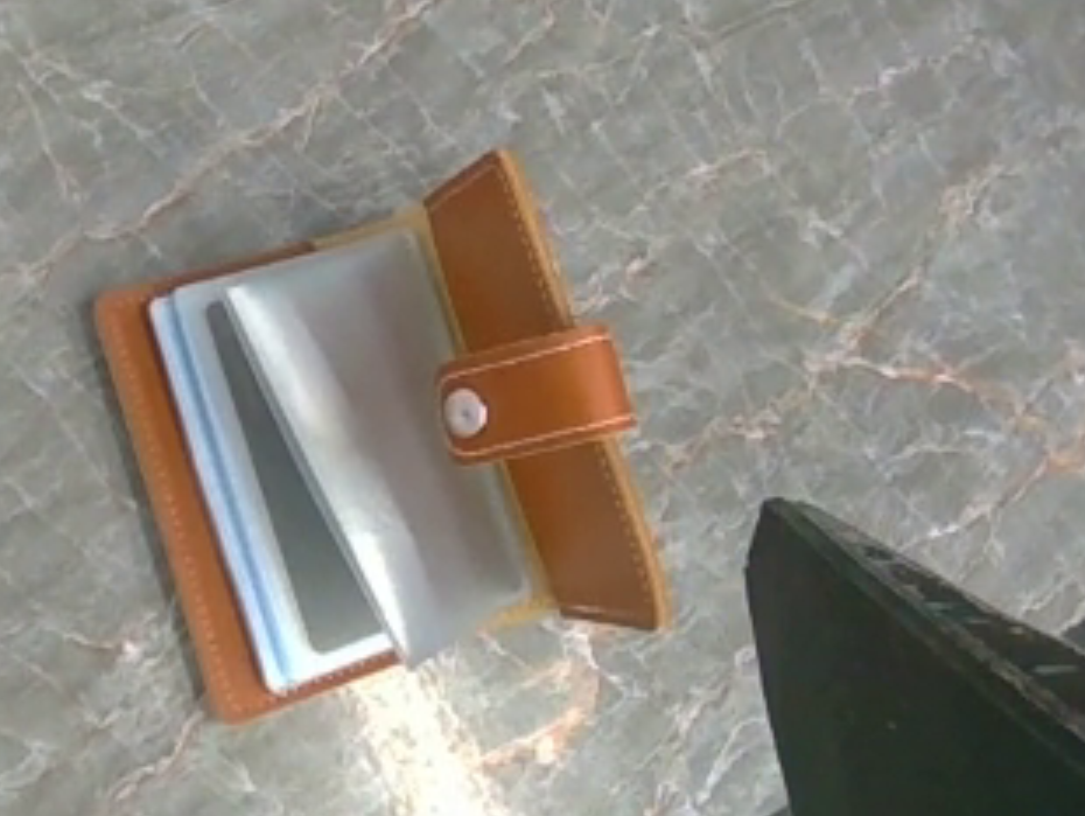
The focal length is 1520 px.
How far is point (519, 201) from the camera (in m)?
0.329
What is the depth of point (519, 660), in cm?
37.3
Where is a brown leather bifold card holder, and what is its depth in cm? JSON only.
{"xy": [365, 379], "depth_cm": 33.7}
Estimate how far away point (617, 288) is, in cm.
39.7
